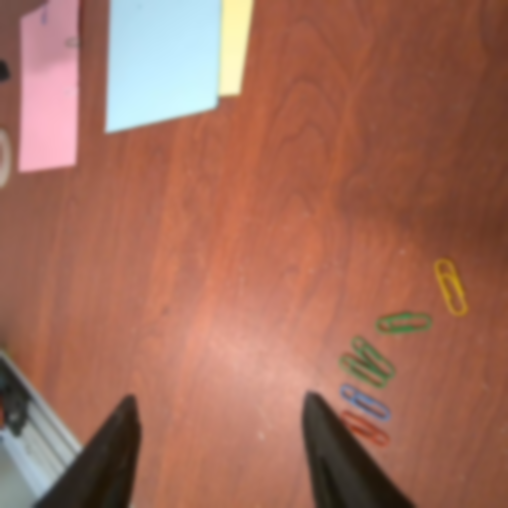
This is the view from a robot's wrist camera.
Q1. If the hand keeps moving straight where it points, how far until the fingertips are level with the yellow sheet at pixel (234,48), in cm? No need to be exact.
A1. 21

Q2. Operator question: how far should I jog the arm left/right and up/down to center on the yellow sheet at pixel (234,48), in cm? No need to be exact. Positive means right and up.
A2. [1, 12]

